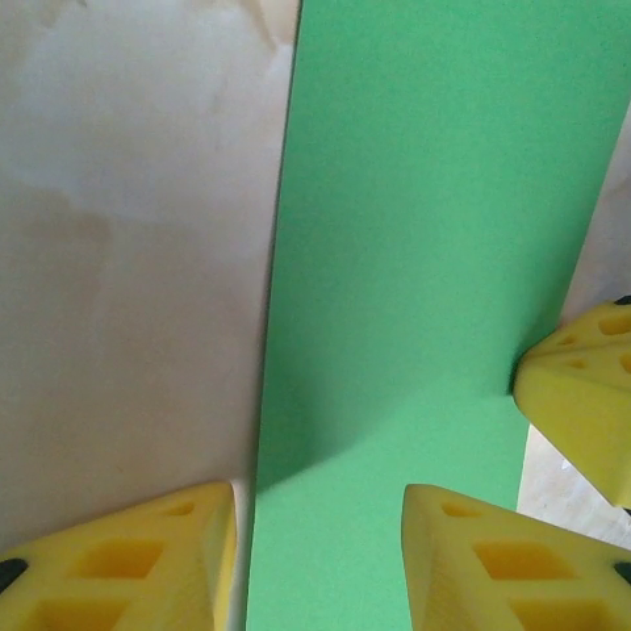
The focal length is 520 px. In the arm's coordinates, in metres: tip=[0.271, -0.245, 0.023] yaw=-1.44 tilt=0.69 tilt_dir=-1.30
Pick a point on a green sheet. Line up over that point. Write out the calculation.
Green sheet: pixel (452, 125)
Where the gripper would land: (286, 480)
Offset right in the picture ≈ 0.039 m
Offset up in the picture ≈ 0.065 m
Picture right, in the arm's axes = (cos(yaw), sin(yaw)) = (cos(-1.44), sin(-1.44)) = (0.130, -0.991)
Picture up, in the arm's axes = (-sin(yaw), cos(yaw)) = (0.991, 0.130)
Move = offset right × picture right + offset up × picture up = 0.039 × (0.130, -0.991) + 0.065 × (0.991, 0.130) = (0.069, -0.030) m
New position = tip + move = (0.271, -0.245) + (0.069, -0.030) = (0.340, -0.275) m
Distance to move = √(0.069² + (-0.030)²) = 0.075 m
Lined up before moving (within 0.02 m)? 0.075 ≥ 0.02, so no
